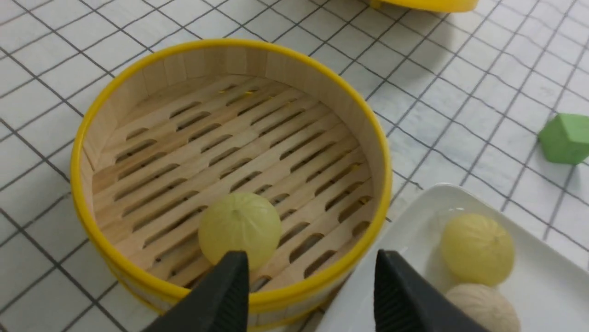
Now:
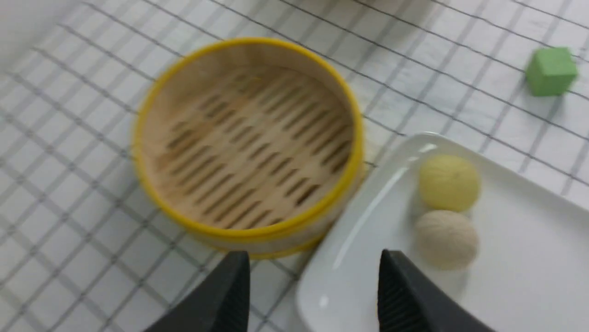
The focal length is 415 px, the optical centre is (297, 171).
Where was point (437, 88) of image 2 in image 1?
[451, 137]
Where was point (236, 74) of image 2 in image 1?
[225, 80]
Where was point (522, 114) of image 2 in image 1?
[538, 178]
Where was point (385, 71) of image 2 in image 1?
[395, 110]
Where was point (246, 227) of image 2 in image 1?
hidden
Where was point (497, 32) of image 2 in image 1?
[509, 91]
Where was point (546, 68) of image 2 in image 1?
[571, 134]
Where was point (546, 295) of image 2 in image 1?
out of view
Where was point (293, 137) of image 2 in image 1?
[292, 169]
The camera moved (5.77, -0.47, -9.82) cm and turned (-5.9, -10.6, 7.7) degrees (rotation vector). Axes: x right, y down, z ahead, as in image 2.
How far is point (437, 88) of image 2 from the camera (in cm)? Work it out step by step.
Same point in image 1: (451, 137)
Lens distortion: small
Without the rotation = (451, 137) rotated by (5.9, 10.6, -7.7) degrees = (540, 60)
Parallax in x = 540 - 437 = 103 px
Pixels from centre = 540 - 297 = 243 px
Depth = (focal length * move right - pixels from centre * move ahead) / parallax = (415 * 5.77 - 243 * (-9.82)) / 103 = (2394.55 - (-2386.26)) / 103 = 4780.81 / 103 = 46.4 cm
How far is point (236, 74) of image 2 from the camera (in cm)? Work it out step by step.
Same point in image 1: (225, 80)
Lens distortion: small
Without the rotation = (225, 80) rotated by (5.9, 10.6, -7.7) degrees = (287, 42)
Parallax in x = 287 - 236 = 51 px
Pixels from centre = 287 - 297 = -10 px
Depth = (focal length * move right - pixels from centre * move ahead) / parallax = (415 * 5.77 - (-10) * (-9.82)) / 51 = (2394.55 - 98.2) / 51 = 2296.35 / 51 = 45.0 cm
